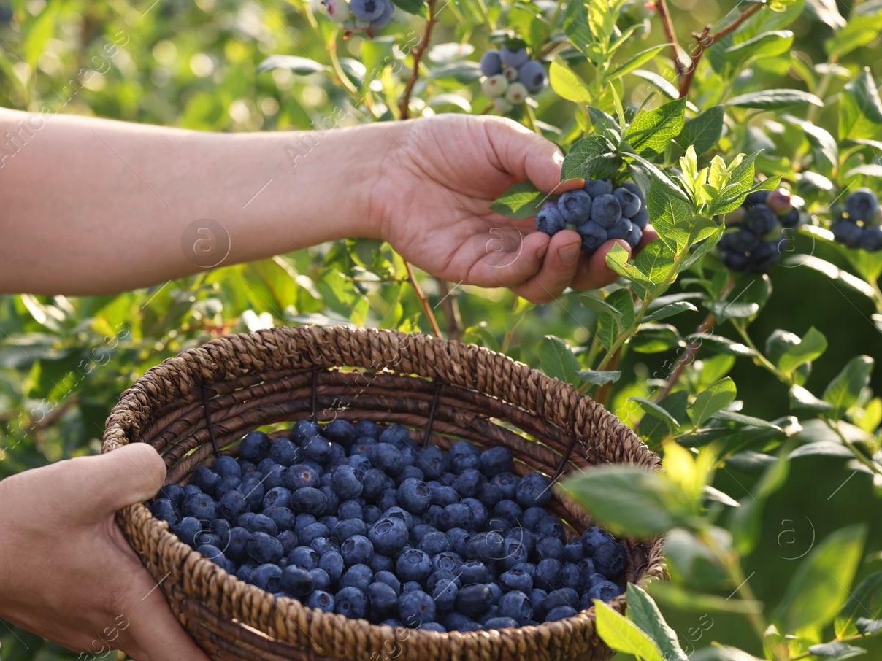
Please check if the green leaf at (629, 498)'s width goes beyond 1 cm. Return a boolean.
True
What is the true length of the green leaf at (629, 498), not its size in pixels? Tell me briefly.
About 5.0 cm.
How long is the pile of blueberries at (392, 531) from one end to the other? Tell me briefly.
About 27.2 cm.
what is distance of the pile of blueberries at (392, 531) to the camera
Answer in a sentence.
It's roughly 74.7 cm from the lens.
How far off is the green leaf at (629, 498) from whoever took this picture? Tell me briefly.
Close to 45.5 cm.
